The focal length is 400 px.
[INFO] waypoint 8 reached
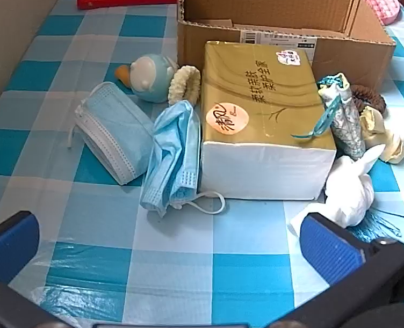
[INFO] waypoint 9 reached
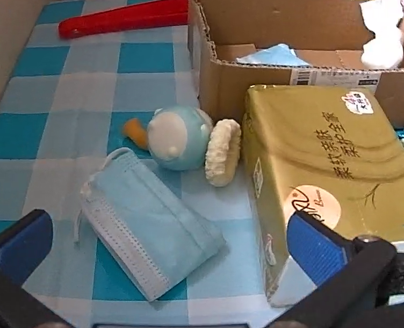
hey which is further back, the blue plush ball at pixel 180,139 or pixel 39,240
the blue plush ball at pixel 180,139
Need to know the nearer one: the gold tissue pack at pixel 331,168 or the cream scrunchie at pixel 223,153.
the gold tissue pack
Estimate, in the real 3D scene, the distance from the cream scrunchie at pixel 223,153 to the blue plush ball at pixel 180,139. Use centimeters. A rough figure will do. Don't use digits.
three centimetres
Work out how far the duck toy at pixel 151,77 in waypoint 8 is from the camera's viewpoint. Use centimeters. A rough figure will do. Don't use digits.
thirty-five centimetres
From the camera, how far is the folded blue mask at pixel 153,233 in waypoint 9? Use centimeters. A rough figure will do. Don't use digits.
twenty-two centimetres
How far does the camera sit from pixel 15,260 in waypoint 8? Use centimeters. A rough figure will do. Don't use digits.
twelve centimetres
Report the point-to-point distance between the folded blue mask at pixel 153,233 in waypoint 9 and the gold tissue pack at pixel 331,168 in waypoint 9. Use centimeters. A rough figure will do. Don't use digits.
eleven centimetres
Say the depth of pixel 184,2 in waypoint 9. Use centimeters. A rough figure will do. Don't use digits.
forty-five centimetres
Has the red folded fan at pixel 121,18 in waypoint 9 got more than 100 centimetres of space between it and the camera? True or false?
false
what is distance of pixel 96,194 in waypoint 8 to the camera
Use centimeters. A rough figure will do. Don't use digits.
thirty-one centimetres
